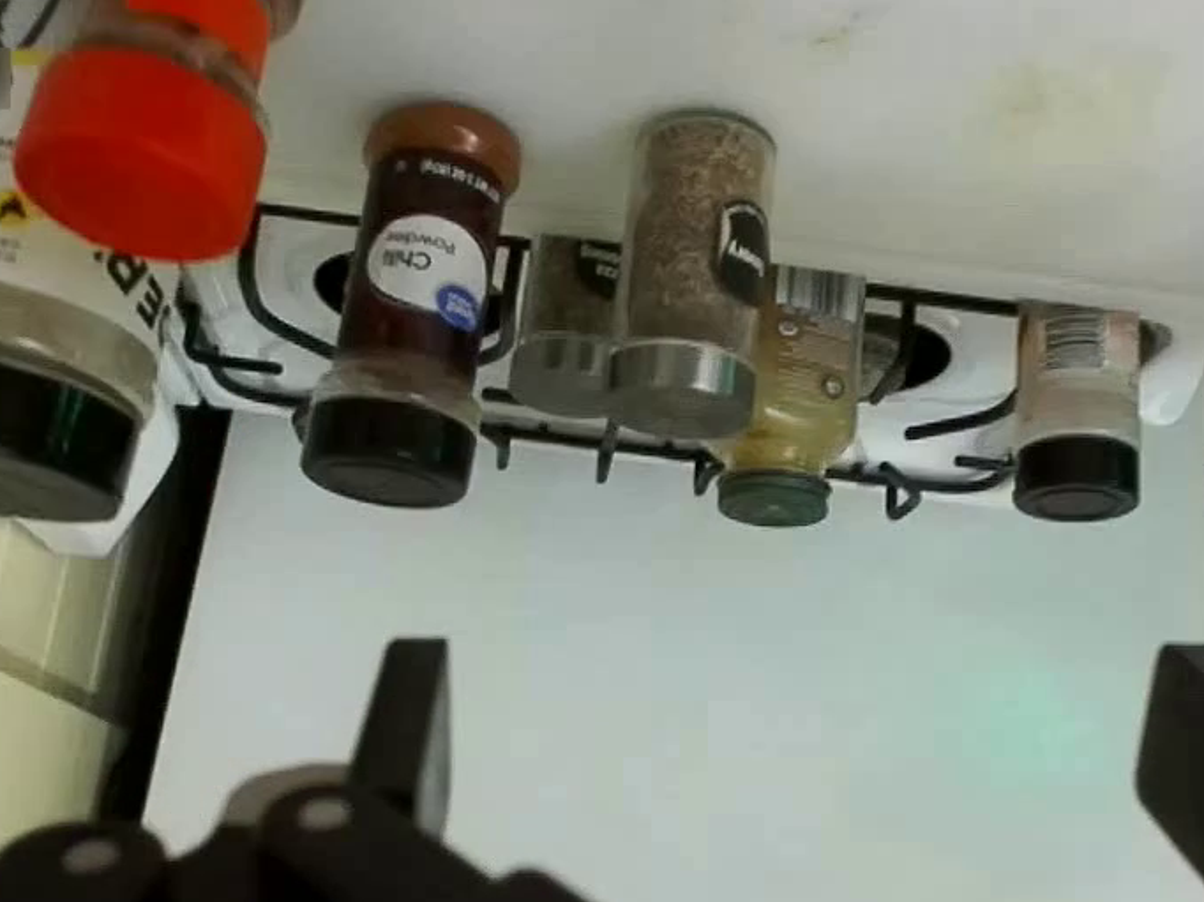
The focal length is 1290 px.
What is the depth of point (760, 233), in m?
0.378
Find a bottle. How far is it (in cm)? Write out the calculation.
Location: (406, 316)
Edge pixels: (376, 503), (441, 98)
Size in the image = sqrt((441 - 376)**2 + (503 - 98)**2) = 410 px
Physical size ~ 12.1 cm
Distance from the camera = focal length * physical size / size in the image = 1290 * 12.1 / 410 = 38.1 cm
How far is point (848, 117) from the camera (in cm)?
36.7
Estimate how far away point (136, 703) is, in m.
0.822
